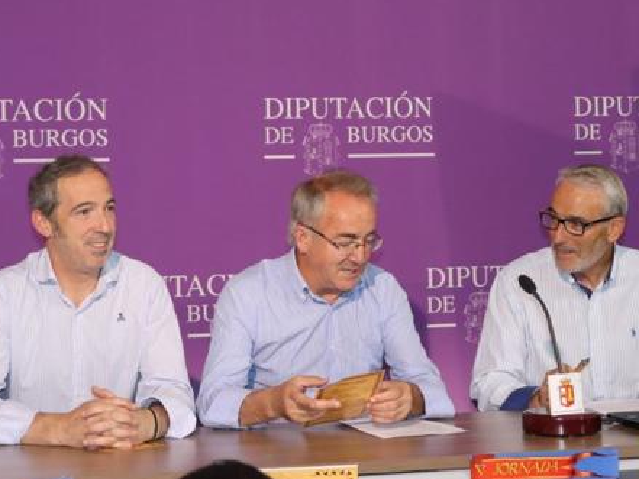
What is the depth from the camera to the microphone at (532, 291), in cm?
344.3
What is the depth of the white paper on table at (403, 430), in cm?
327.3
